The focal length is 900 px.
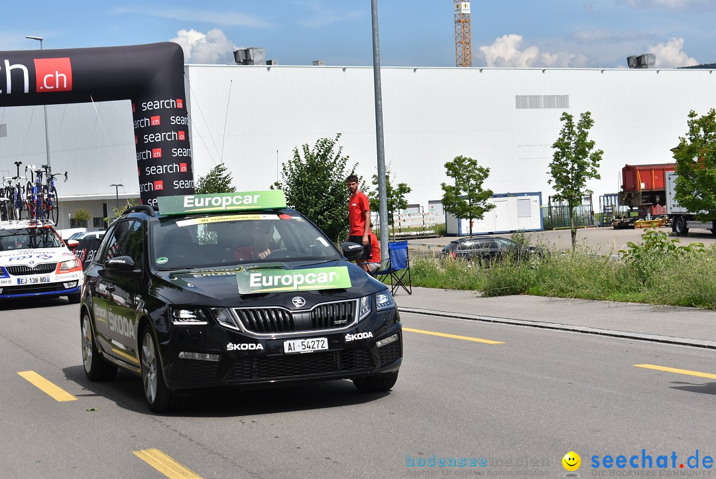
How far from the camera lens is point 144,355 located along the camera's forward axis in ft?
24.1

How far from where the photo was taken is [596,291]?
14945 millimetres

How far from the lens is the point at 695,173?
26.6 metres

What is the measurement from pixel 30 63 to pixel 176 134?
150 inches

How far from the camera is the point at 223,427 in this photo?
6547 millimetres

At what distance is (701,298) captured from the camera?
1293cm

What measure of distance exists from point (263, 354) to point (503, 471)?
222cm

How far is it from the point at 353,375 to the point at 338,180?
750 inches

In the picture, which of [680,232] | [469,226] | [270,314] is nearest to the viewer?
[270,314]

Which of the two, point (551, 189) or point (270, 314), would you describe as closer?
point (270, 314)

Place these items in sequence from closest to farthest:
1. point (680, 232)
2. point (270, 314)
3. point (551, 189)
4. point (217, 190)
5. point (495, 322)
point (270, 314) < point (495, 322) < point (217, 190) < point (680, 232) < point (551, 189)

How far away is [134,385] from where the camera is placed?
8750 mm

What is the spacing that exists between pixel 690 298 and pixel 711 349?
354cm

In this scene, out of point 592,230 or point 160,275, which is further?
point 592,230

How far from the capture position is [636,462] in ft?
16.9

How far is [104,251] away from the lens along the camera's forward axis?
31.0 feet

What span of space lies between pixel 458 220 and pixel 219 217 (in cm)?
5333

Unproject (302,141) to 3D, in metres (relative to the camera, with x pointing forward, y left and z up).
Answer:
(66.00, 4.08, 7.21)

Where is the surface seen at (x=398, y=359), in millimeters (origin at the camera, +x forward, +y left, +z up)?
(7258, -331, -976)

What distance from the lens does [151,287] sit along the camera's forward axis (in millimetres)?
7270

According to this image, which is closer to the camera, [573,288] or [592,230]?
[573,288]

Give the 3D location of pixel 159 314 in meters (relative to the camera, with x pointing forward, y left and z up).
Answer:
(6.91, 1.53, -0.58)

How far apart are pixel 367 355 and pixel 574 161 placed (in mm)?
32508
